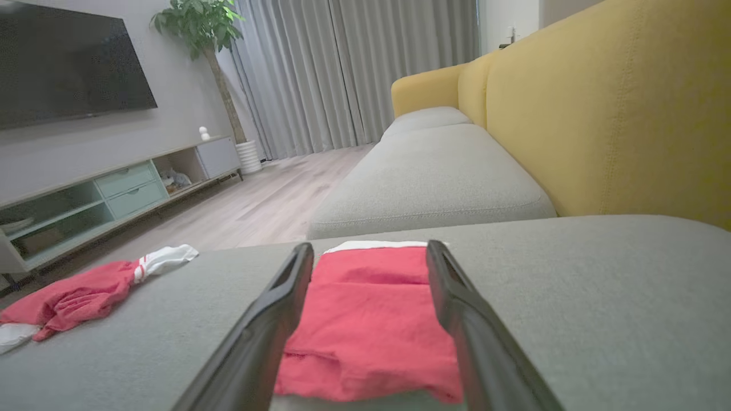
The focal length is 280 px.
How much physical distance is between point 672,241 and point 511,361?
0.404 meters

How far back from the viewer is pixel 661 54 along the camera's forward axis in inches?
14.97

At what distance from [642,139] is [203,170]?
9.671ft

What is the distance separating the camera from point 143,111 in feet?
7.918

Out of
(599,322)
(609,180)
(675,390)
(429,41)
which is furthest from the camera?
(429,41)

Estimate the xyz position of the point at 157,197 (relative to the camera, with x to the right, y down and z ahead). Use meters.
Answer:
(-1.613, -0.240, 2.147)

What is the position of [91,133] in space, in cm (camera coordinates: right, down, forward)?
(-205.7, -71.7, 202.1)

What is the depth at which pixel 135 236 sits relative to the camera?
2.044 meters

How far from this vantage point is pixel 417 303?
22.5 centimetres

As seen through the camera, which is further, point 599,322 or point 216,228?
point 216,228

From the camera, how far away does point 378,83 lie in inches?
134.70

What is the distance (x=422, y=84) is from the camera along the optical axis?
101.63 inches

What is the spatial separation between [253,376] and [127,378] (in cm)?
31.8

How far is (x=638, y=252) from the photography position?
0.298 m

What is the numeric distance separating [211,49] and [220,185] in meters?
1.479

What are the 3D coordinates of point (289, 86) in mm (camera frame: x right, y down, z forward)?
(-990, -1852, 3633)

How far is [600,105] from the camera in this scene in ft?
1.509

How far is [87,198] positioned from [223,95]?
186.8 cm

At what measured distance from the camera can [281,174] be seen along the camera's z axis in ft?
9.739

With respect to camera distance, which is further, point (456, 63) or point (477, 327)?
point (456, 63)

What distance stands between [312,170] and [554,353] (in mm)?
2841

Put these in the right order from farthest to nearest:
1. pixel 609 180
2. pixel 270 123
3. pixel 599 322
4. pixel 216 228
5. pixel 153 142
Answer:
pixel 270 123 > pixel 153 142 > pixel 216 228 > pixel 609 180 > pixel 599 322
